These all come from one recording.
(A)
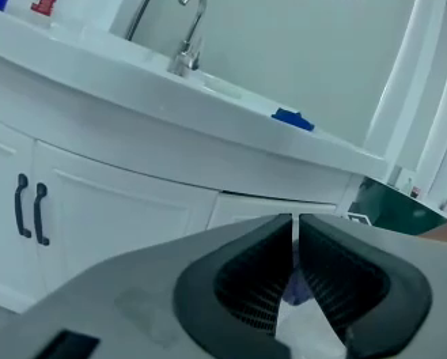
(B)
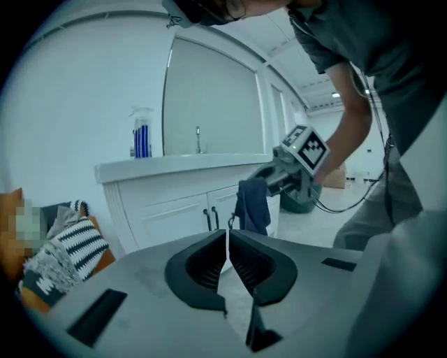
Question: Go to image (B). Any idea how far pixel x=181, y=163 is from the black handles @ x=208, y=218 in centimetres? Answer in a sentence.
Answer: The distance of pixel x=181, y=163 from the black handles @ x=208, y=218 is about 25.6 centimeters.

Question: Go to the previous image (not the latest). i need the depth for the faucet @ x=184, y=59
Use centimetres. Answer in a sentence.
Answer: The z-distance from the camera to the faucet @ x=184, y=59 is 58.2 centimeters.

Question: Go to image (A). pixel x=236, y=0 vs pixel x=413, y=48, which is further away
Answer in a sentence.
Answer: When pixel x=236, y=0 and pixel x=413, y=48 are compared by camera distance, the farther is pixel x=413, y=48.

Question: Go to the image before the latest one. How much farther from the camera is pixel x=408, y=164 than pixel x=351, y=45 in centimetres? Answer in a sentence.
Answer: With pixel x=351, y=45 set to zero depth, pixel x=408, y=164 sits at 60.9 centimeters.

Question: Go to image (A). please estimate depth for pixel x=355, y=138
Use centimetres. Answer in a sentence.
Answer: The camera's distance to pixel x=355, y=138 comes out to 120.9 centimeters.

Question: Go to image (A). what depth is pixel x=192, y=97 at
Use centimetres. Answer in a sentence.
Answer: The camera sees pixel x=192, y=97 at a depth of 25.0 centimeters.

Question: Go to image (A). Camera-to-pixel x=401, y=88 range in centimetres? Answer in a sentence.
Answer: Pixel x=401, y=88 lies at roughly 94.8 centimeters from the camera.

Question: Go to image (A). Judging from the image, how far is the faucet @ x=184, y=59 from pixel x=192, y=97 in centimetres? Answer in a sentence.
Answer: Between the faucet @ x=184, y=59 and pixel x=192, y=97, the distance is 43.3 centimeters.

